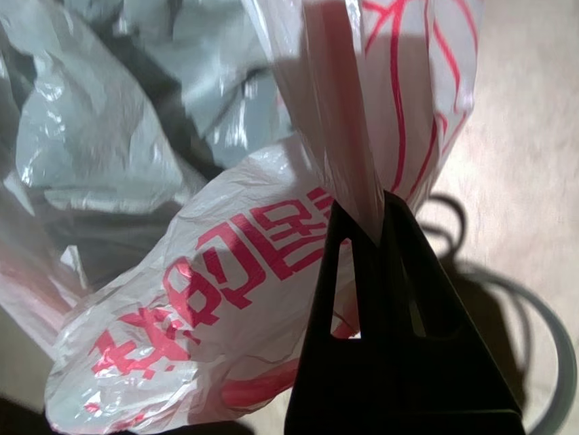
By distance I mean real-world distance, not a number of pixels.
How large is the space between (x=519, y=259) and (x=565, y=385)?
0.167 metres

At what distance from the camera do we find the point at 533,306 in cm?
48.9

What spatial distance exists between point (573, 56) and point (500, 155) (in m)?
0.130

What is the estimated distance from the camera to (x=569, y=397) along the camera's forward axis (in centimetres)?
49.6

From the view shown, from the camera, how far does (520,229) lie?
1.575ft

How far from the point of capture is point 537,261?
0.481 meters

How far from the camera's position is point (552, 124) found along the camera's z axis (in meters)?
0.458

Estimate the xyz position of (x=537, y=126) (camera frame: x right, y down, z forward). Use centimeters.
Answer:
(27.6, -10.1, 46.1)

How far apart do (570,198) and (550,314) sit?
5.43 inches

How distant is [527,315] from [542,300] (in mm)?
24

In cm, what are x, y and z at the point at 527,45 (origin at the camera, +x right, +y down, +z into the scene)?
(25.8, -18.7, 45.1)

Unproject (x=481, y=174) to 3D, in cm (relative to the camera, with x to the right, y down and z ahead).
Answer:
(21.8, -4.9, 48.0)

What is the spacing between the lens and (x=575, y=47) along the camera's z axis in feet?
1.450

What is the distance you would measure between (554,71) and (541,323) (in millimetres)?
288

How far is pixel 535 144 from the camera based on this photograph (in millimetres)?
464

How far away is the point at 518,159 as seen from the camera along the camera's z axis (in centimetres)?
47.0

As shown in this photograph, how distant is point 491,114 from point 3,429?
2.486ft

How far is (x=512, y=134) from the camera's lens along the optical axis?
18.40 inches
